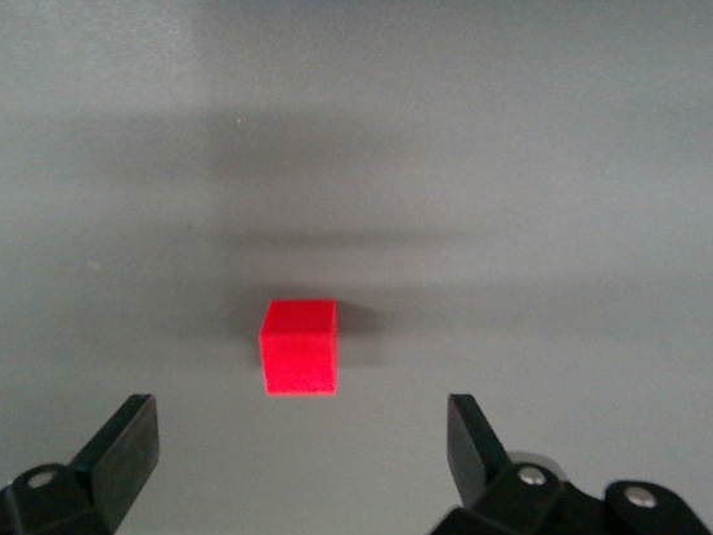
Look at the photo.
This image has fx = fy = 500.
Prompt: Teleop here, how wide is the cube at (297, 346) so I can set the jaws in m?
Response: 0.037

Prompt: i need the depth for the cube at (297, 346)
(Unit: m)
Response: 0.239

